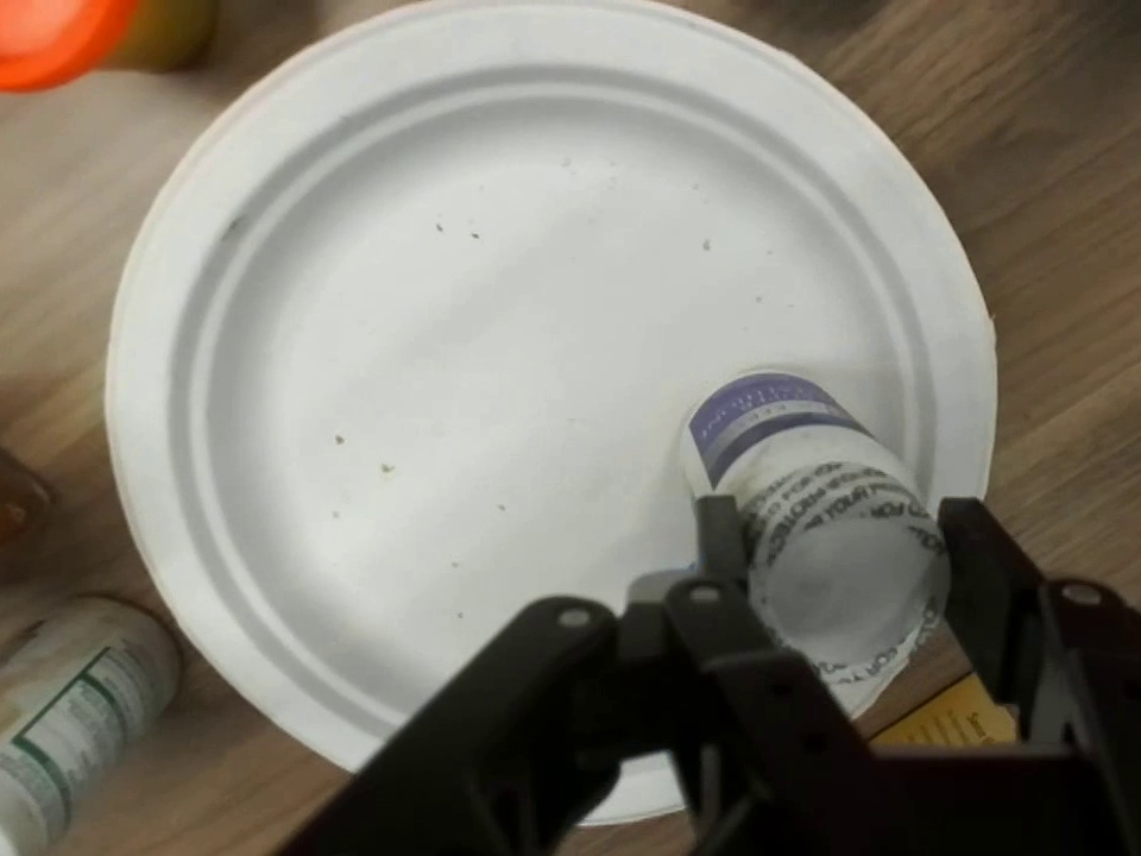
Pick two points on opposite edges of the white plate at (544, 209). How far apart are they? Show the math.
Actual span ≈ 20.4 cm
Edge pixels: (123, 500), (901, 157)
Span in the image = √((901 - 123)² + (500 - 157)²) = 850 px
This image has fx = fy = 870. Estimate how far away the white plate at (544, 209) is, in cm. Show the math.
Distance from the camera = focal length × actual span / span in the image = 870 × 20.4 / 850 = 20.9 cm
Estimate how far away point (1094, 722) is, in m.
0.09
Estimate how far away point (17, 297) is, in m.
0.21
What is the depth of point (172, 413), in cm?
20.6
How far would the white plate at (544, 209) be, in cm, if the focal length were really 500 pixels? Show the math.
Distance from the camera = focal length × actual span / span in the image = 500 × 20.4 / 850 = 12.0 cm
